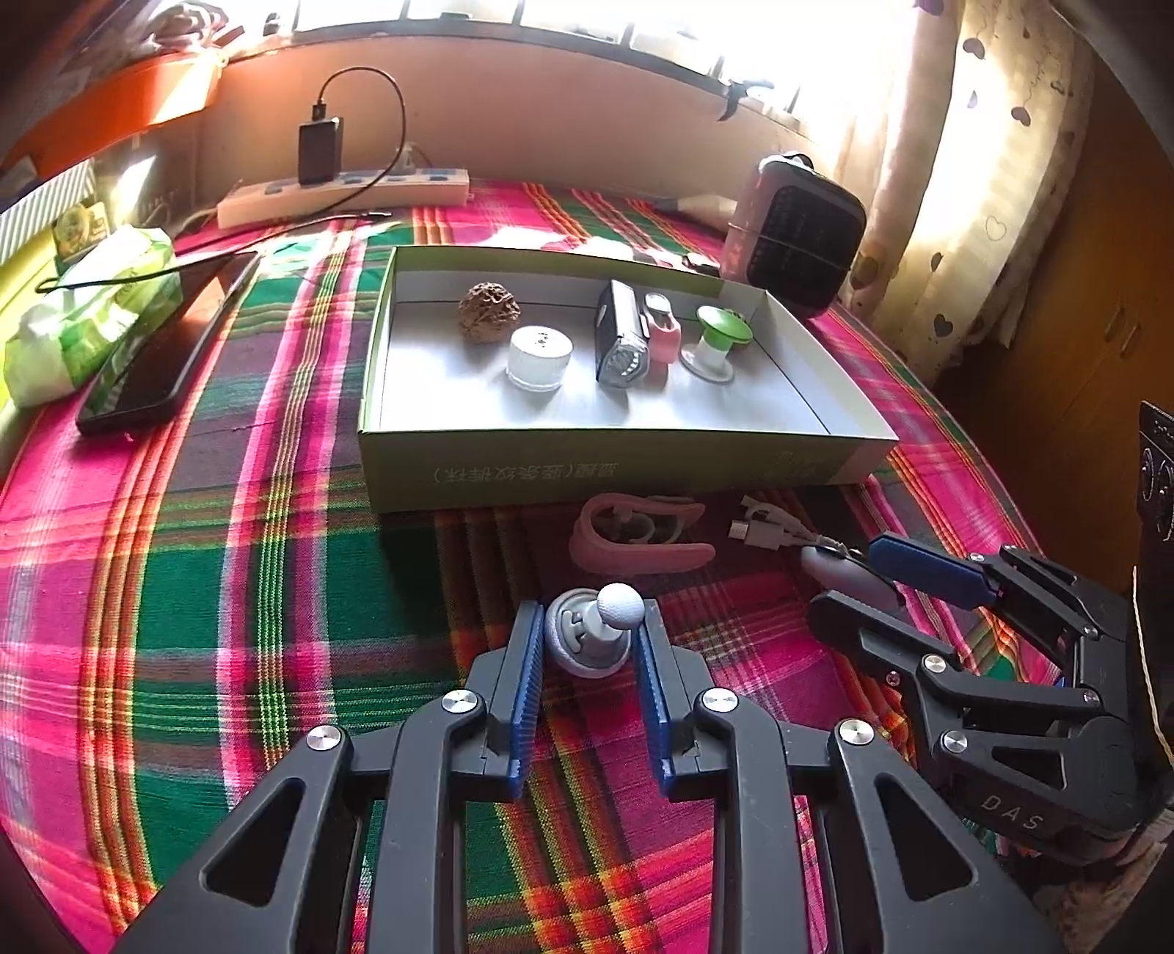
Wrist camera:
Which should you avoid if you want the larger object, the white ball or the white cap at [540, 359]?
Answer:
the white ball
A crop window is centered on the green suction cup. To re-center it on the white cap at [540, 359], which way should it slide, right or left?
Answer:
left
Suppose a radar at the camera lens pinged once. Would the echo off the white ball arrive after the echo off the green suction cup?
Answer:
no
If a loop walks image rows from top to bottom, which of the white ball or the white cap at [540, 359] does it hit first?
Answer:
the white cap
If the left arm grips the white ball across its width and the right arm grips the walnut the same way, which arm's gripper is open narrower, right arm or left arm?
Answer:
left arm
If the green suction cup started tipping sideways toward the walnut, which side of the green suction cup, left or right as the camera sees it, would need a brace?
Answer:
left
